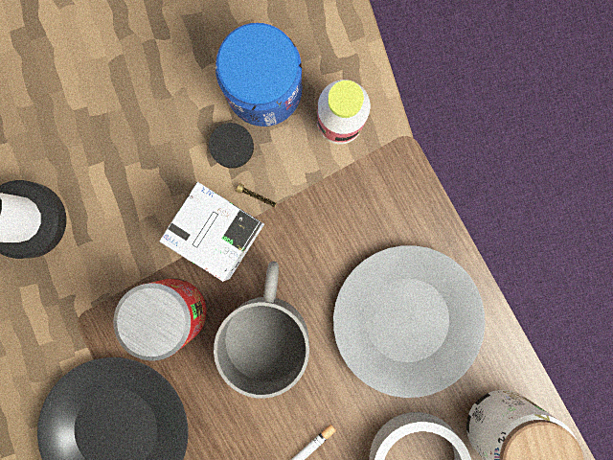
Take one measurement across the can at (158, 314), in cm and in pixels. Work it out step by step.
Real size ≈ 6.3 cm
Endpoints: (151, 283), (169, 355)
Apparent size = √((169 − 151)² + (355 − 283)²) = 74 px
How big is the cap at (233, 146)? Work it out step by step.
Real size ≈ 4.5 cm
Endpoints: (215, 129), (248, 161)
Apparent size = √((248 − 215)² + (161 − 129)²) = 46 px
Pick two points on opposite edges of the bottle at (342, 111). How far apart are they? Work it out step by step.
Real size ≈ 4.6 cm
Endpoints: (317, 111), (369, 111)
Apparent size = 369 − 317 = 52 px
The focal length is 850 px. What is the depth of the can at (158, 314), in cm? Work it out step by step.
Depth = focal length × real size / apparent size = 850 × 6.3 / 74 = 72.4 cm
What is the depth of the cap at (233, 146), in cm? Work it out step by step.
Depth = focal length × real size / apparent size = 850 × 4.5 / 46 = 83.2 cm
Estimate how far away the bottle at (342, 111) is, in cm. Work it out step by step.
Depth = focal length × real size / apparent size = 850 × 4.6 / 52 = 75.2 cm
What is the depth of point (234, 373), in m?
0.80
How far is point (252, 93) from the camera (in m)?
0.72
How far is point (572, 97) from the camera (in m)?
1.65
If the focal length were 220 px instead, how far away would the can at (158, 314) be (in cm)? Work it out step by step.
Depth = focal length × real size / apparent size = 220 × 6.3 / 74 = 18.7 cm
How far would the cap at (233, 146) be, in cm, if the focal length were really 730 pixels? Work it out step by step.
Depth = focal length × real size / apparent size = 730 × 4.5 / 46 = 71.4 cm
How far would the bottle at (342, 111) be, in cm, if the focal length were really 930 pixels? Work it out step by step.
Depth = focal length × real size / apparent size = 930 × 4.6 / 52 = 82.3 cm
